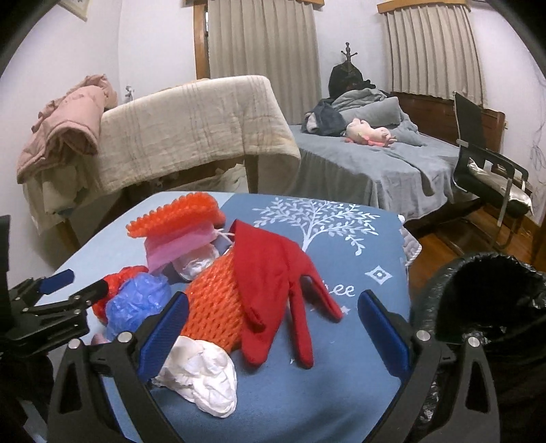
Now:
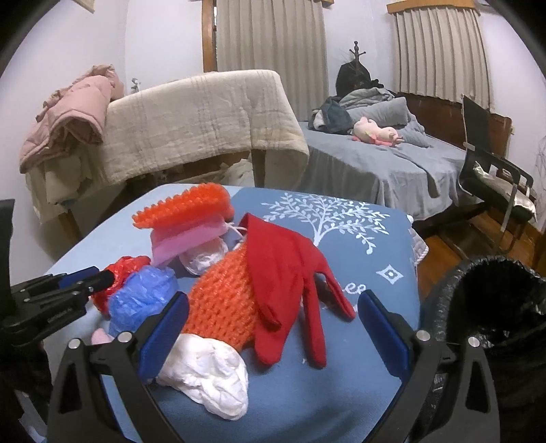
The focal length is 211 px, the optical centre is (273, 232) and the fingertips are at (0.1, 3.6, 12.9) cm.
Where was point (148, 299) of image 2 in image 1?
[143, 305]
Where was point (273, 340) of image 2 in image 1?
[259, 341]
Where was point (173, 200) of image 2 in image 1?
[164, 209]
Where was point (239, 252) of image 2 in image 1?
[227, 257]
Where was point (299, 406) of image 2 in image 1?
[289, 405]
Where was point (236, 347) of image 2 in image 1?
[225, 348]
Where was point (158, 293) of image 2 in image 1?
[153, 299]
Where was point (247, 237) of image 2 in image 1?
[235, 243]
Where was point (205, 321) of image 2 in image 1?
[196, 324]
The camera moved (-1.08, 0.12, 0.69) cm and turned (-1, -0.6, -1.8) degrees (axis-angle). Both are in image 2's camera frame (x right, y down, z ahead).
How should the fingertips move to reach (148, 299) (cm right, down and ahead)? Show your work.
In image 1: (143, 305)
Lens distortion: too large to triangulate
Depth: about 15.7 cm
Right of the camera: about -11.2 cm
Down from the camera: about 6.0 cm
From the fingertips = (right, down, depth) - fingertips = (-11.2, 6.0, 15.7) - (0.1, 3.6, 12.9) = (-11.3, 2.4, 2.8) cm
Between the fingers? no
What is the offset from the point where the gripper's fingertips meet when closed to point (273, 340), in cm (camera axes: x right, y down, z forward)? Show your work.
In image 1: (259, 341)
Lens distortion: too large to triangulate
Depth: about 12.6 cm
Right of the camera: about 0.0 cm
Down from the camera: about 7.1 cm
From the fingertips = (right, down, depth) - fingertips = (0.0, 7.1, 12.6) - (0.1, 3.6, 12.9) = (-0.1, 3.5, -0.3) cm
Between the fingers? no
